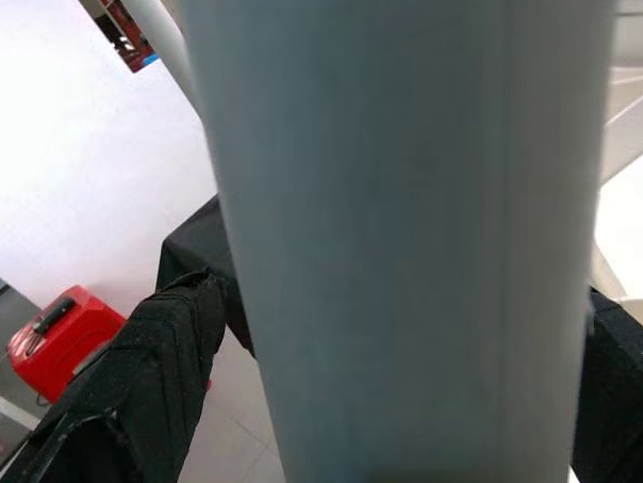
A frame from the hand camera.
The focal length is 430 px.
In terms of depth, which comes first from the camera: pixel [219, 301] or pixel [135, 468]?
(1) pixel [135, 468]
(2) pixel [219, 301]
1
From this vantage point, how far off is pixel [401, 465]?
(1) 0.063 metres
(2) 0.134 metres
1
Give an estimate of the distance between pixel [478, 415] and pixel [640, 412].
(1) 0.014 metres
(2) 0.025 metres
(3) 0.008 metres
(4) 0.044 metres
2
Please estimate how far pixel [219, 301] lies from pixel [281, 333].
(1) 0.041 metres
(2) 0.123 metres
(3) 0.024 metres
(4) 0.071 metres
1
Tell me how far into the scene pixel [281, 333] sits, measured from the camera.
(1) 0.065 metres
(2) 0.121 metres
1
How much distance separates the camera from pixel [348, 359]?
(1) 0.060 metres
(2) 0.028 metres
1
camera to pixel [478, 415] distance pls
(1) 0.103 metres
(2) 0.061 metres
2
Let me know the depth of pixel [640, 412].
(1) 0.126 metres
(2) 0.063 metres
2
